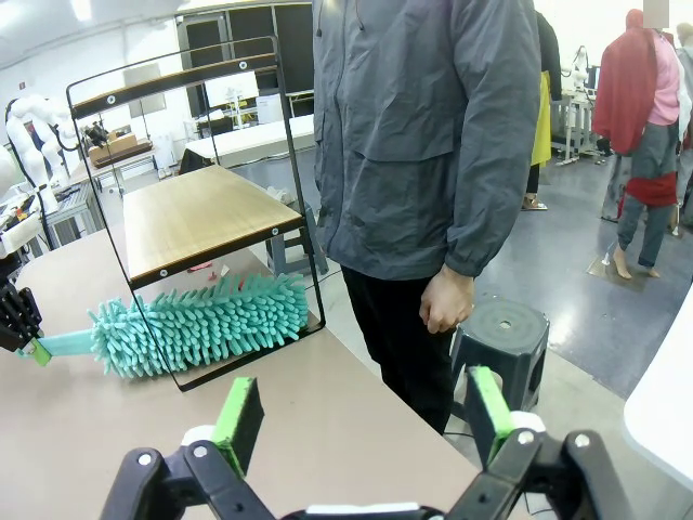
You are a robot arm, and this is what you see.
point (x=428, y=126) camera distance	0.524 metres
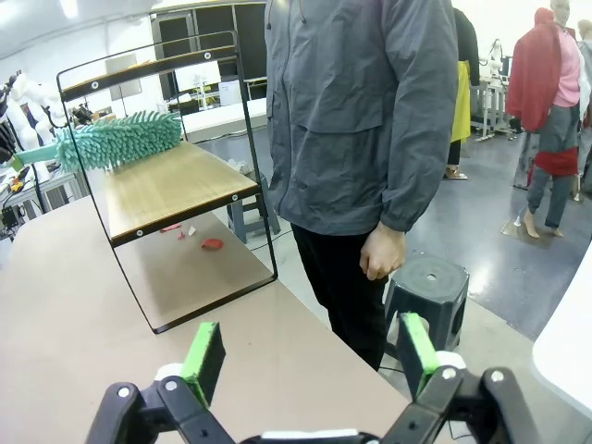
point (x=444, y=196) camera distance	2.488 metres
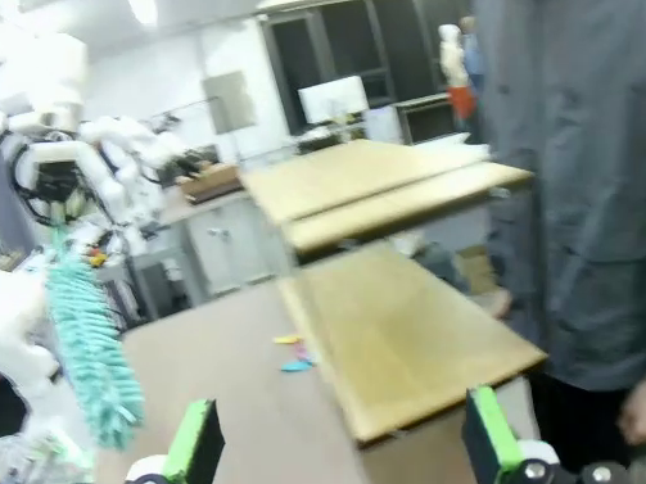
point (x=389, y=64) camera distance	6.262 metres
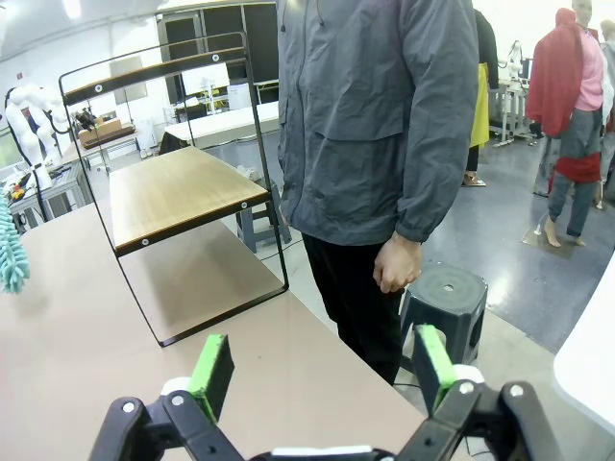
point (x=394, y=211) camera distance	0.616 metres
